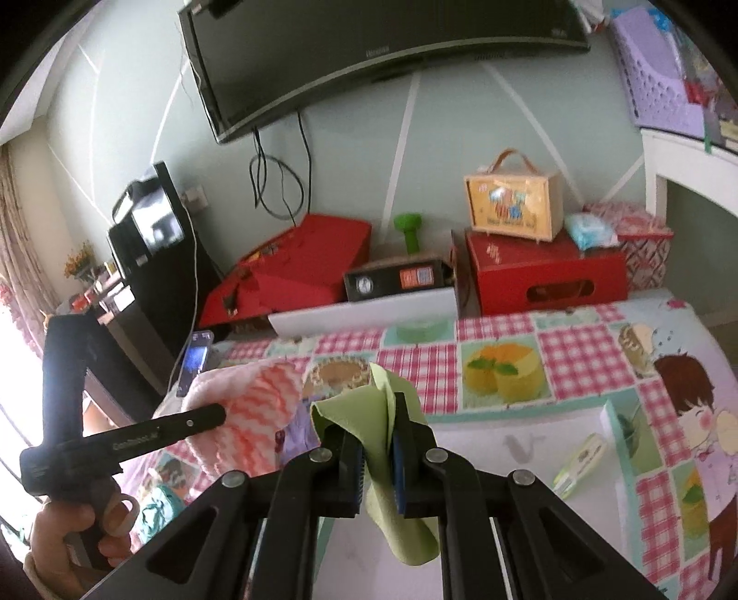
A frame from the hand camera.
[INFO] relative depth the spot at pixel (x=212, y=278) wrt the white tray at pixel (x=521, y=457): 578 mm
[INFO] shallower of the spot at pixel (x=245, y=278) and the small packet at pixel (x=581, y=466): the small packet at pixel (x=581, y=466)
[INFO] camera proximity the light green cloth at pixel (x=365, y=416) vs the yellow case at pixel (x=512, y=203): the light green cloth
[INFO] nearer of the spot at pixel (x=488, y=207) and the spot at pixel (x=384, y=543): the spot at pixel (x=384, y=543)
[INFO] the spot at pixel (x=335, y=261) range from camera: 583 mm
[INFO] camera range to the spot at pixel (x=503, y=460): 246 mm
[INFO] estimated 3D distance, the yellow case at pixel (x=512, y=203) to the light green cloth at pixel (x=365, y=416): 570 mm
